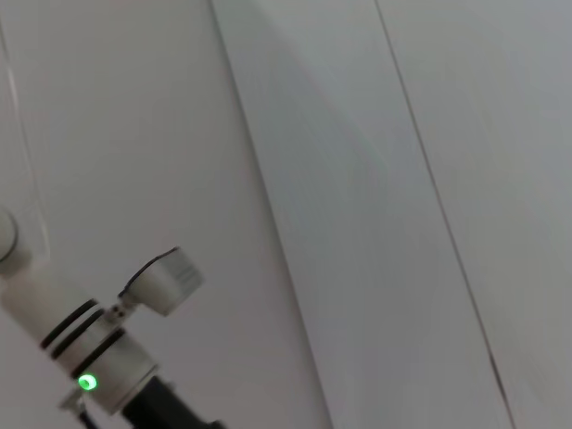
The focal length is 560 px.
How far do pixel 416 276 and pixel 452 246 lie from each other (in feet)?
0.235

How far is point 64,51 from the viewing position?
841 mm

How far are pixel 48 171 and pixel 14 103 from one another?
0.106 metres

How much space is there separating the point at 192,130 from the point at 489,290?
519 millimetres

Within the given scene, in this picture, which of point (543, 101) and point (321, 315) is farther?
point (321, 315)

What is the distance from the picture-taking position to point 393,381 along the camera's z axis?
2.603 ft

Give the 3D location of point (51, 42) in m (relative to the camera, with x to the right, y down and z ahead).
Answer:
(-0.342, -0.252, 0.834)

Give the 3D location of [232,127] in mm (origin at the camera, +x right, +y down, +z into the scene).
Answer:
(-91, -147, 949)

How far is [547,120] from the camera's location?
22.81 inches

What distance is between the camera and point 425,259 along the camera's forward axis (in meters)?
0.719

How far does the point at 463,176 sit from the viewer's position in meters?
0.661

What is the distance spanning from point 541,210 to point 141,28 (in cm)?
66.0

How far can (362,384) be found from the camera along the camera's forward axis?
0.838 meters

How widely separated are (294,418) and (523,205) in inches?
19.69

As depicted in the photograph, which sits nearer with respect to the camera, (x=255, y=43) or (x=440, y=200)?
(x=440, y=200)

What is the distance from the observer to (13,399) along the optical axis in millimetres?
708

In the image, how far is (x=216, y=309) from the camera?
2.845 feet

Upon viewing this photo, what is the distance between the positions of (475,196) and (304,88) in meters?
0.326

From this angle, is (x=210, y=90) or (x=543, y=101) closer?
(x=543, y=101)

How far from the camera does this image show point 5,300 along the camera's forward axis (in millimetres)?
493

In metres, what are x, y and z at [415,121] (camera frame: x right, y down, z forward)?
(0.163, -0.117, 0.707)
